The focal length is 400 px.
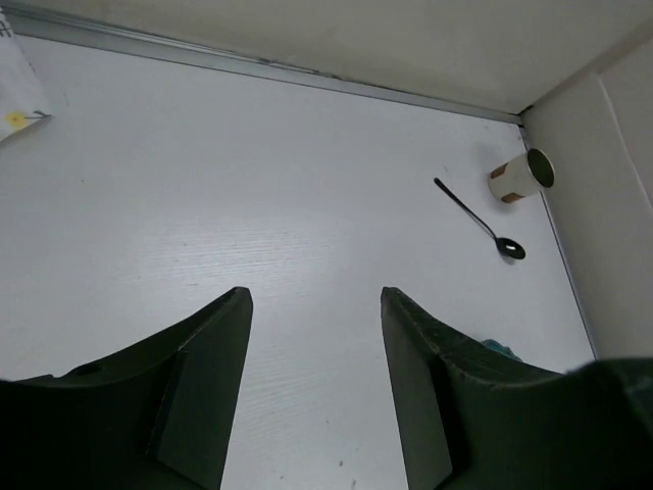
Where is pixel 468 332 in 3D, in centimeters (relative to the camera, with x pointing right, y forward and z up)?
(20.7, 59.1, -12.1)

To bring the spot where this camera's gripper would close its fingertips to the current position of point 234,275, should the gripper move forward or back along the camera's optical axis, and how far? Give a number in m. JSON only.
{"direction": "forward", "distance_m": 0.286}

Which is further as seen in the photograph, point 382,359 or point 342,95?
point 342,95

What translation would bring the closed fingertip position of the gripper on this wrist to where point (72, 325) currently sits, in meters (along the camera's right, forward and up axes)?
(-0.221, 0.200, -0.049)

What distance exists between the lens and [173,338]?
0.093 m

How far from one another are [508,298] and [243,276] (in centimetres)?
45.3

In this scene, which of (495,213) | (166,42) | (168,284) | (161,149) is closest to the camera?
(168,284)

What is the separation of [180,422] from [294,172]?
45.7 centimetres

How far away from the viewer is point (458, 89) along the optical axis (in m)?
0.736

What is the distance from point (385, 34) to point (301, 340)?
43.4 centimetres

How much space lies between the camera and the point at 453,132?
0.718m

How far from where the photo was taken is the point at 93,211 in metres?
0.384

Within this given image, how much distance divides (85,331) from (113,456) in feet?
1.140

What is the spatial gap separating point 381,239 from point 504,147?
410mm

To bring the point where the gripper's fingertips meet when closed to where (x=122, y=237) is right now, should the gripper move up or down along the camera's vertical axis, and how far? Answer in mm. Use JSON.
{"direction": "up", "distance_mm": 29}

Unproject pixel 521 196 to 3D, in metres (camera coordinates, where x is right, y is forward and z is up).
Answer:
(0.342, 0.705, 0.096)

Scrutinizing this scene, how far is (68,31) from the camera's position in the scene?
42.3 cm

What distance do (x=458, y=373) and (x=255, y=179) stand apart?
445mm

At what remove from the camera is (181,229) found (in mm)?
421

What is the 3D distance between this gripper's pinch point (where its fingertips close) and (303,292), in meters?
0.326

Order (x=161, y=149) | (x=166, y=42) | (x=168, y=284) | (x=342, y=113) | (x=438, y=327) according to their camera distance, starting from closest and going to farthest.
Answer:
(x=438, y=327), (x=168, y=284), (x=161, y=149), (x=166, y=42), (x=342, y=113)

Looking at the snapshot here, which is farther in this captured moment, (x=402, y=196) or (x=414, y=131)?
(x=414, y=131)

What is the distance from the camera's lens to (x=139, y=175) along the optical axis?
0.416 metres

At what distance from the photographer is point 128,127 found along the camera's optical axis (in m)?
0.425

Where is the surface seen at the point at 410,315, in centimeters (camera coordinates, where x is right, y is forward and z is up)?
(2.2, 10.9, -1.8)

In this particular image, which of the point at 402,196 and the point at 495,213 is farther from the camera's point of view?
the point at 495,213

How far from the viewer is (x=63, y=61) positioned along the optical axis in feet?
1.348
